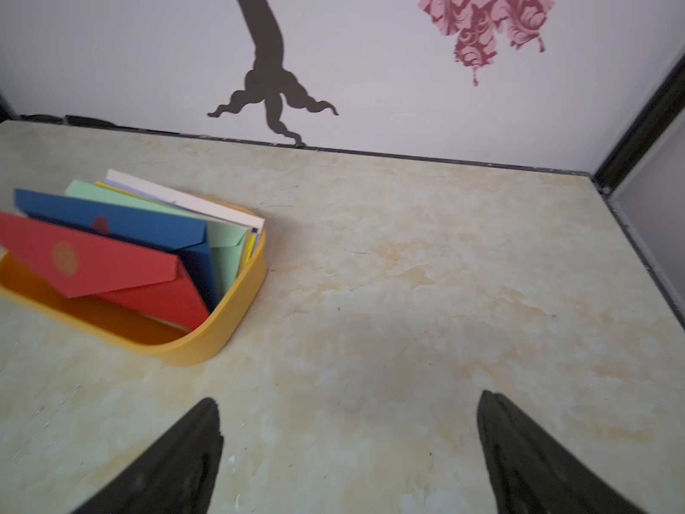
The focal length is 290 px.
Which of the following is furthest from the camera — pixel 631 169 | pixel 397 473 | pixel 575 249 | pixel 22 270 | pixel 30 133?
pixel 30 133

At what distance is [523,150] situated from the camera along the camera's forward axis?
0.50 meters

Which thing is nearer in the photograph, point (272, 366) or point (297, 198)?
point (272, 366)

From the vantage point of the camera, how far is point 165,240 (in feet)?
0.81

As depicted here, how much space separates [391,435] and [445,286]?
0.17 m

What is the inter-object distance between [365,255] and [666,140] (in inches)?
19.21

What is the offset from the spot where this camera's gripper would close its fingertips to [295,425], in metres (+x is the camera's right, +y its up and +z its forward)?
(-0.045, -0.092, 0.166)

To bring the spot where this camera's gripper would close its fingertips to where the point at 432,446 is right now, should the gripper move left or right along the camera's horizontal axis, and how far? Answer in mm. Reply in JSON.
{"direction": "right", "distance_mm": 75}

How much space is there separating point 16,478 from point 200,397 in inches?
5.42

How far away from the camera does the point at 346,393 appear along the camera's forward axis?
278 mm

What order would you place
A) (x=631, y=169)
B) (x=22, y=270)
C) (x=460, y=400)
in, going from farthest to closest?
(x=631, y=169) > (x=22, y=270) > (x=460, y=400)

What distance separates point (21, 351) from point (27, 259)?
0.366ft

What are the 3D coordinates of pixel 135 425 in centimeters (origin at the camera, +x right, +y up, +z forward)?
(-18.2, -13.8, 26.5)

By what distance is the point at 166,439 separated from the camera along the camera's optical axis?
7.8 cm

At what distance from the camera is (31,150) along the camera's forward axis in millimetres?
523

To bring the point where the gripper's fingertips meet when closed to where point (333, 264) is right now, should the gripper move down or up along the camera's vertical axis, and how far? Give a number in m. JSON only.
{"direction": "up", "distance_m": 0.039}

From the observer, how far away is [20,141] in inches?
21.29

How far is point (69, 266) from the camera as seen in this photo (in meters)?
0.25

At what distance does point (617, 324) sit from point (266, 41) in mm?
607

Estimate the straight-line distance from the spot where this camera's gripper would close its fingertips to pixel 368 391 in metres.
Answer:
0.20

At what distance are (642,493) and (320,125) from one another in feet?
1.92

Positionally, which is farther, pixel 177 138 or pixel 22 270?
pixel 177 138

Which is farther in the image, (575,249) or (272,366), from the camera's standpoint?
(575,249)

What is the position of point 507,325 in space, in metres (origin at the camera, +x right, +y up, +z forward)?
(0.185, -0.071, 0.320)

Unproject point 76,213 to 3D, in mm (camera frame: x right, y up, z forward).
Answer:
(-243, 37, 270)

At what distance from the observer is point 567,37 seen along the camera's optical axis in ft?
1.28

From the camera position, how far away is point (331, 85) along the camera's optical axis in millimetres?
490
